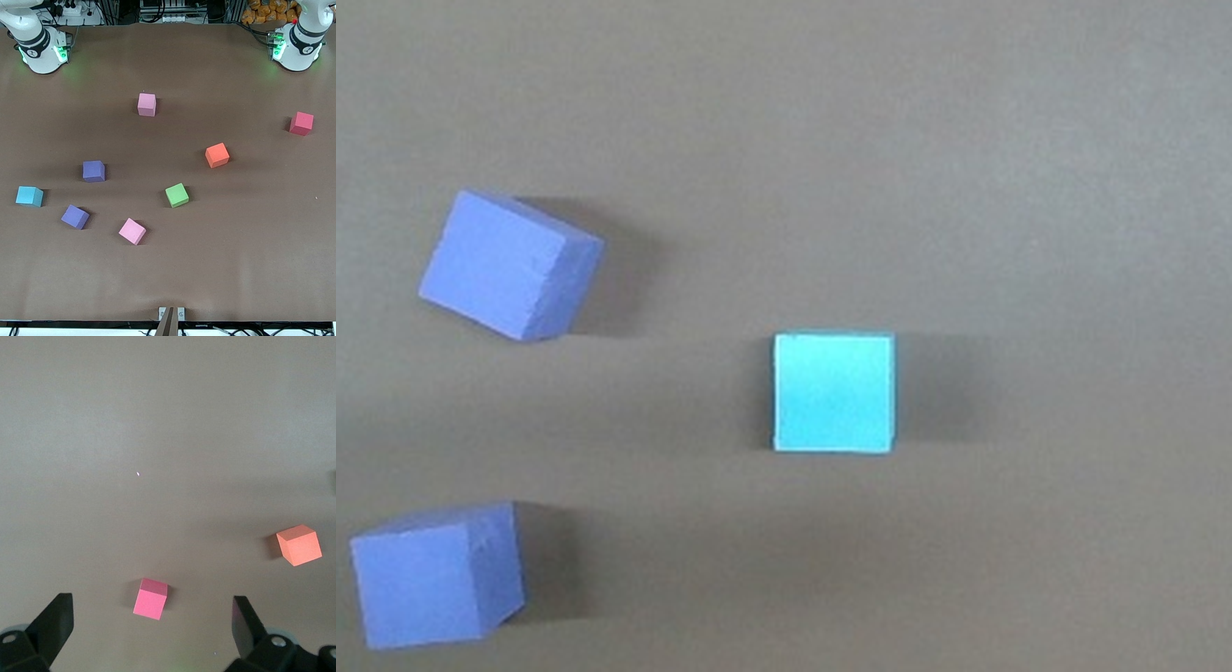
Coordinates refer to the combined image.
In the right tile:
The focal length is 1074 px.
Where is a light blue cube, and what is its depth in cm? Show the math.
Position in the image: (832, 389)
Opposite edges: (771, 393), (896, 393)
Apparent size = 896 - 771 = 125 px
Physical size ~ 6.3 cm
Distance from the camera = focal length * physical size / apparent size = 1074 * 6.3 / 125 = 54.1 cm
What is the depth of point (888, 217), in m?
0.59
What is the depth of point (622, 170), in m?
0.60
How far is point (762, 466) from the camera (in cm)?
60.2
